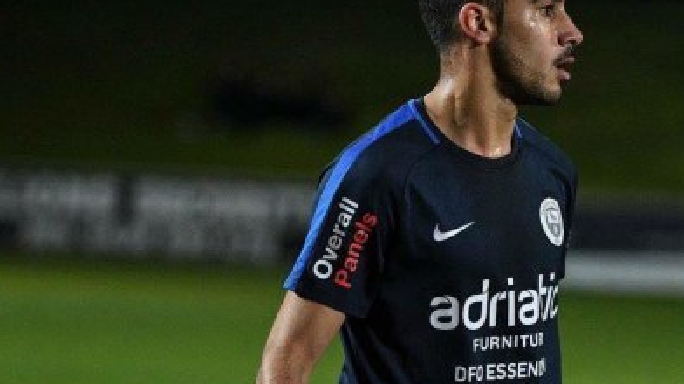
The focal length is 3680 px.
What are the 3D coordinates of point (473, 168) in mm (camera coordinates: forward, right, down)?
(7650, 274, -49)

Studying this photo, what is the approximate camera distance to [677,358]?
3004 cm

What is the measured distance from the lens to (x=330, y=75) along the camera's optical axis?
57.2 metres

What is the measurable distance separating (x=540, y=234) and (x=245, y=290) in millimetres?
31224

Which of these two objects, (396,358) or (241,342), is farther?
(241,342)

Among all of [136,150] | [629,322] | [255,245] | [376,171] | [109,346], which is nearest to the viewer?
[376,171]

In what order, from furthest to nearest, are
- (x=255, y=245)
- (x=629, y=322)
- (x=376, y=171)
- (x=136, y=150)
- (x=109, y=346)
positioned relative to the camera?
(x=136, y=150)
(x=255, y=245)
(x=629, y=322)
(x=109, y=346)
(x=376, y=171)

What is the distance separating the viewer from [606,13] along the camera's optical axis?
6218 cm

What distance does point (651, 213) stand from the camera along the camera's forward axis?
40713 millimetres

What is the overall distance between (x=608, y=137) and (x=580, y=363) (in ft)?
81.1

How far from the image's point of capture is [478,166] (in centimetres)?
767

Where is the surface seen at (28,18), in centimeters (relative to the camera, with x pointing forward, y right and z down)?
(6092, -518, -287)

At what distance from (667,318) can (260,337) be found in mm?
6124

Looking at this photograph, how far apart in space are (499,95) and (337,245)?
61cm

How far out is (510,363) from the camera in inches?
298

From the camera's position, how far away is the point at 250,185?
43.6 metres

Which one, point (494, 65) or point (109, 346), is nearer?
point (494, 65)

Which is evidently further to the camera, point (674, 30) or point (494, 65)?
point (674, 30)

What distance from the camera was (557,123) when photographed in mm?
53815

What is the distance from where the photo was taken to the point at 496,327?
24.7 feet

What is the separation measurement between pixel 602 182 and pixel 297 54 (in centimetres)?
930

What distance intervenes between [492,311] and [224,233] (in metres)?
36.1

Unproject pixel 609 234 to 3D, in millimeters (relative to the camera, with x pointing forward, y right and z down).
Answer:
(40905, 2978, 475)
